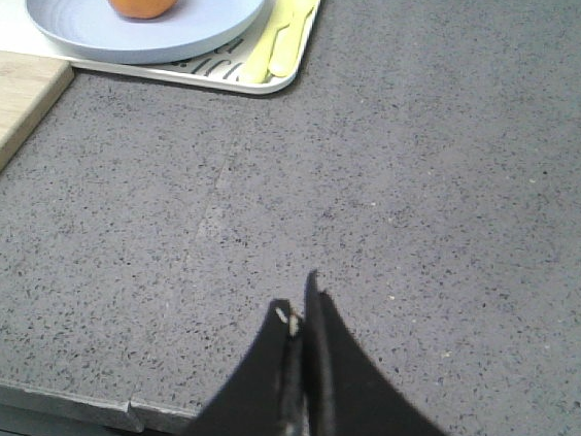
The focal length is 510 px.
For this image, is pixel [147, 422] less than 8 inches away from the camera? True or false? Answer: False.
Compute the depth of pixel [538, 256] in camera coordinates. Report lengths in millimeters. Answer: About 329 millimeters.
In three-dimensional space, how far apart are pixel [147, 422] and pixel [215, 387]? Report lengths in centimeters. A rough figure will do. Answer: About 4 centimeters.
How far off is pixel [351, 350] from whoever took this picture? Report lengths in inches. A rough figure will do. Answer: About 3 inches.
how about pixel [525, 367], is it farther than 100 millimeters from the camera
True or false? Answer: True.
